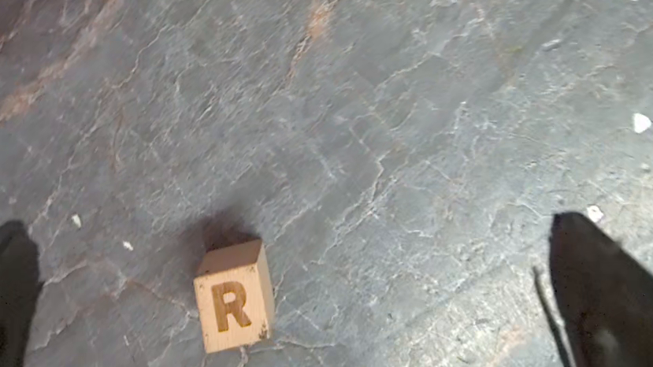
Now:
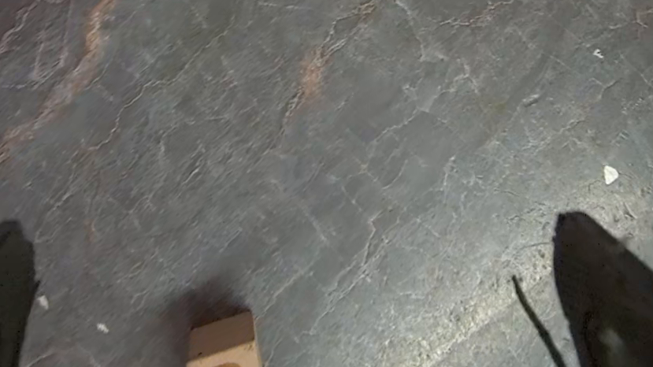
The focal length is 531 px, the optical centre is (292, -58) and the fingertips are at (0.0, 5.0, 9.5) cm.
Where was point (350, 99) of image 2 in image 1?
[357, 43]
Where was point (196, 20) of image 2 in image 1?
out of view
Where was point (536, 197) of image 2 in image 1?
[555, 143]
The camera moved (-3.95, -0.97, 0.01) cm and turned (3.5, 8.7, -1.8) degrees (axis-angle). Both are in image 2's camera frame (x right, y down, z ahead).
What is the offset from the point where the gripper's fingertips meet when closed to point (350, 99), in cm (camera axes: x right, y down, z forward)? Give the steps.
In image 1: (357, 43)
Lens distortion: small
Corrected for the turn = (357, 43) rotated by (-3.5, -8.7, 1.8) degrees = (273, 77)
Parallax in x = 273 − 350 = -77 px
Pixels from centre = 273 − 292 = -19 px
Depth = (focal length × move right − pixels from centre × move ahead) / parallax = (531 × (-3.95) − (-19) × 0.01) / (-77) = (-2097.45 − (-0.19)) / (-77) = -2097.26 / (-77) = 27.2 cm
Right of the camera ≈ 2.9 cm
Down from the camera ≈ 7.6 cm
Offset = (right, down, depth) − fingertips = (2.9, 7.6, 27.2) − (0.0, 5.0, 9.5) = (2.9, 2.6, 17.7) cm
Between the fingers? no
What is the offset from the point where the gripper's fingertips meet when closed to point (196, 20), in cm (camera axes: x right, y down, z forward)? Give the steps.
In image 1: out of view, so can't triangulate
Depth by eye ≈ 27.5 cm
Right of the camera ≈ -5.0 cm
Down from the camera ≈ 3.8 cm
Offset = (right, down, depth) − fingertips = (-5.0, 3.8, 27.5) − (0.0, 5.0, 9.5) = (-5.0, -1.2, 18.0) cm
Between the fingers? no
